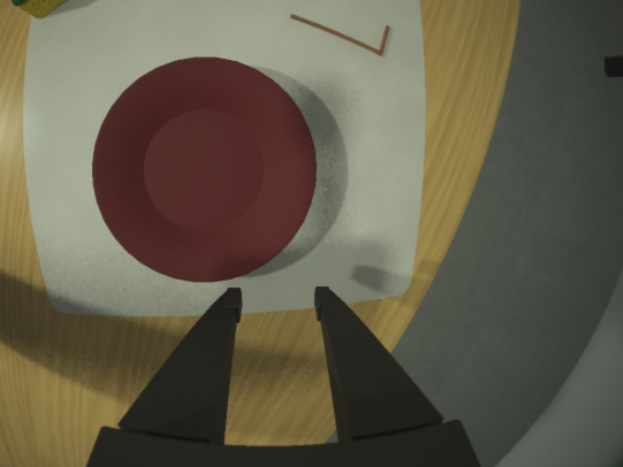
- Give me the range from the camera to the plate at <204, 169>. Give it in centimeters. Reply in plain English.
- From the lens, the plate at <204, 169> is about 19.6 cm away.
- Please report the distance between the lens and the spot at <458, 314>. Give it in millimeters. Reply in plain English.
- The range from the camera to the spot at <458, 314> is 1551 mm.
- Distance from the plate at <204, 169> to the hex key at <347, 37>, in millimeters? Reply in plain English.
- A straight line from the hex key at <347, 37> to the plate at <204, 169> would be 143 mm long.
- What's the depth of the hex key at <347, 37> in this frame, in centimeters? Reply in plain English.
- The camera is separated from the hex key at <347, 37> by 19.4 cm.
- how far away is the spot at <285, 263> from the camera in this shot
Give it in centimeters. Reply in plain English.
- The depth of the spot at <285, 263> is 23.6 cm.
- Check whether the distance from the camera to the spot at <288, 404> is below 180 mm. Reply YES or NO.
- NO
